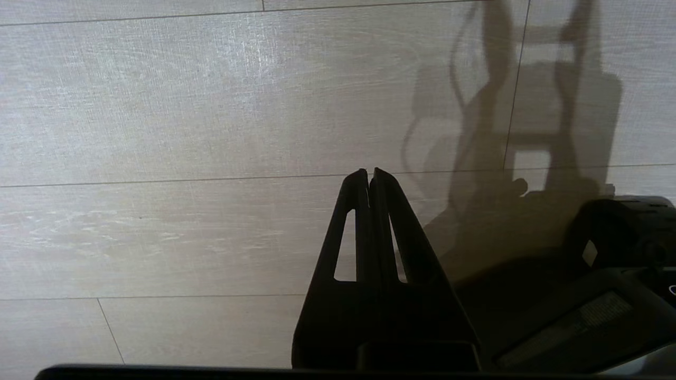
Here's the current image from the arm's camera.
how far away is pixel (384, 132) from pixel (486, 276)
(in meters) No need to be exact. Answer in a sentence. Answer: It comes to 0.27 meters.
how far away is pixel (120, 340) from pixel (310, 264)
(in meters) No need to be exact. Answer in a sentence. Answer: It comes to 0.38 meters.
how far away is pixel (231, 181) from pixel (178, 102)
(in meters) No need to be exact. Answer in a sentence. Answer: It comes to 0.12 meters.
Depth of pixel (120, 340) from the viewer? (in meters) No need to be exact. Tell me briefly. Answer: Somewhere near 0.59 meters.
